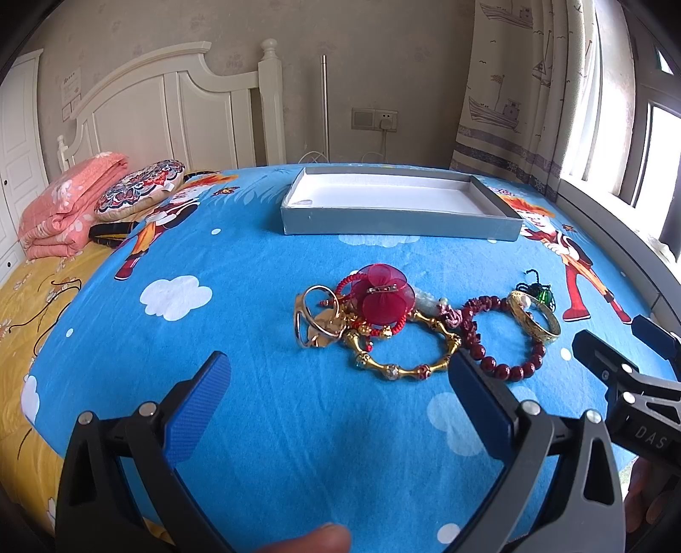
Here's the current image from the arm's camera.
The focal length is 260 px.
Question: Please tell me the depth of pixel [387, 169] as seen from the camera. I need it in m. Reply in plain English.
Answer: That's 0.398 m.

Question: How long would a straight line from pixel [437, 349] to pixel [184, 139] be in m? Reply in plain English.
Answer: Around 1.202 m.

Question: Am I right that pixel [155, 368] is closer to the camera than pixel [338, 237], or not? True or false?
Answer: true

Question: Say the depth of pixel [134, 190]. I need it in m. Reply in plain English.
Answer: 0.595 m, roughly.

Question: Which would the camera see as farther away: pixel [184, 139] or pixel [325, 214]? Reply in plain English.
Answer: Pixel [184, 139], by depth.

